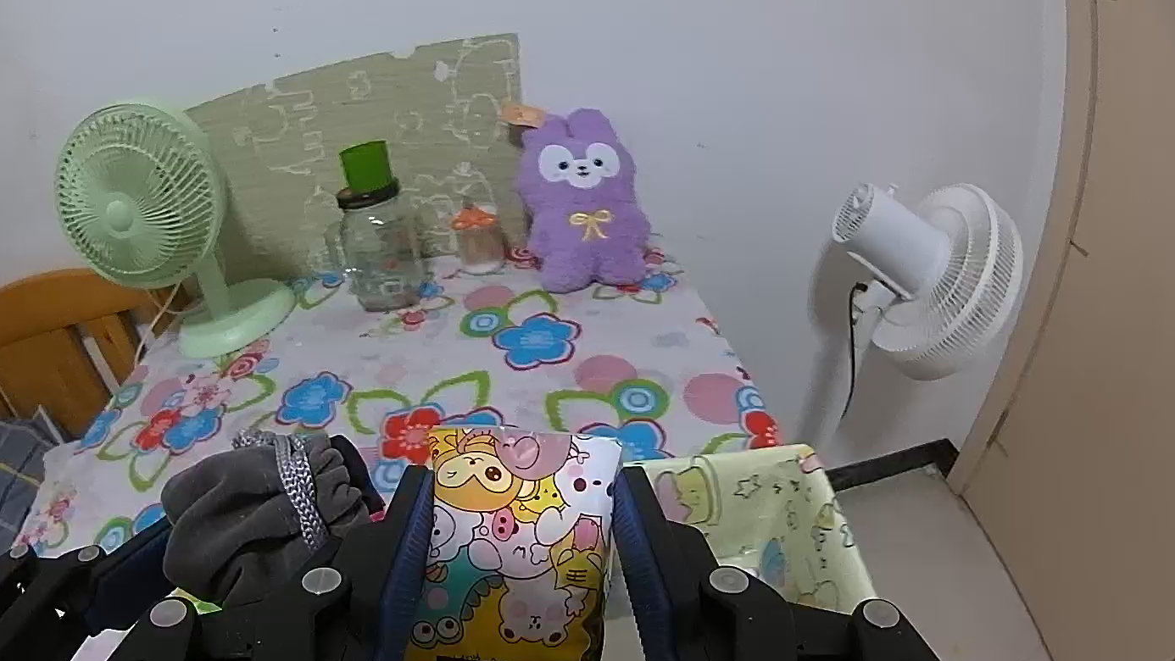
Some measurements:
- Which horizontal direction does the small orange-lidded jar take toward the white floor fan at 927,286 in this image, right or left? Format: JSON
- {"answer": "right"}
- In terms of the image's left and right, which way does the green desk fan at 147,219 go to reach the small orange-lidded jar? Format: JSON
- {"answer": "right"}
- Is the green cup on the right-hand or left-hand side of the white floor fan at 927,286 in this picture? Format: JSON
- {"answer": "left"}
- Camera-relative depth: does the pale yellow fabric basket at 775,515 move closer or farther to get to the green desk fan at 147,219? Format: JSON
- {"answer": "farther"}
